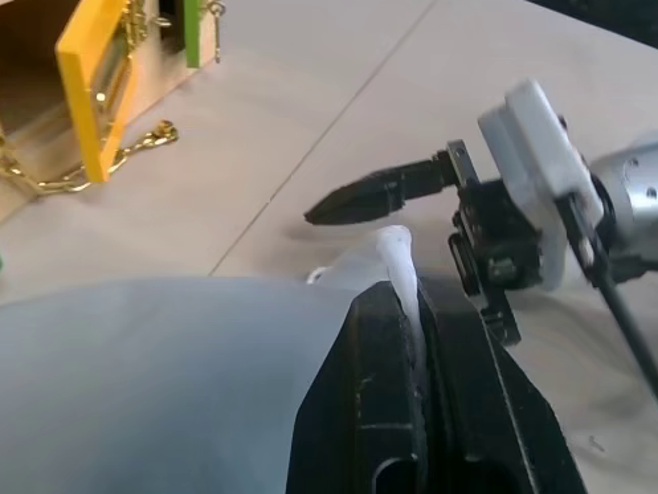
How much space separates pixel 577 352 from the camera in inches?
10.32

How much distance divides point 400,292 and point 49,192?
25.5cm

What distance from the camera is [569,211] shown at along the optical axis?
0.650 ft

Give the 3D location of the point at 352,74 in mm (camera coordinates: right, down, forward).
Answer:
(20, -139, 427)

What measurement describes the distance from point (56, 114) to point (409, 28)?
1.155 feet

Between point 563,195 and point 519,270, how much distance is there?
4.4 cm

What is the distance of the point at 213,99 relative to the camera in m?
0.373

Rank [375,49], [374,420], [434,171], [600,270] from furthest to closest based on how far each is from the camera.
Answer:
1. [375,49]
2. [434,171]
3. [600,270]
4. [374,420]

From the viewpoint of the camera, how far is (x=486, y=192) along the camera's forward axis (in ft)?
0.789

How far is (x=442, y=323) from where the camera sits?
73mm

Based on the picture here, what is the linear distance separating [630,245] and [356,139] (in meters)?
0.196

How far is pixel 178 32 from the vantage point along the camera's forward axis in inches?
13.53

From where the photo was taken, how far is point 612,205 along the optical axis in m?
0.219

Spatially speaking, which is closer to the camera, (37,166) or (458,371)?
(458,371)

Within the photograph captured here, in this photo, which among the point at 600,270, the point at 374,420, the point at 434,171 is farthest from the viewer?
the point at 434,171

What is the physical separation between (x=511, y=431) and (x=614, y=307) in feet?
0.602

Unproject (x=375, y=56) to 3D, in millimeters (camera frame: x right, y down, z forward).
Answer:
(41, -165, 458)

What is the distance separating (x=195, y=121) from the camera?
35.4 centimetres

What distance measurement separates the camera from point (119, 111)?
27.9 cm

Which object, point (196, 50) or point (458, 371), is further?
point (196, 50)

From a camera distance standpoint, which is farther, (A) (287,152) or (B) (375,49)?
(B) (375,49)

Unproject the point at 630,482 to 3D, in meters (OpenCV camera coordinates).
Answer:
(0.132, 0.103, 0.216)

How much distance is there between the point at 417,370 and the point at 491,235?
0.168m
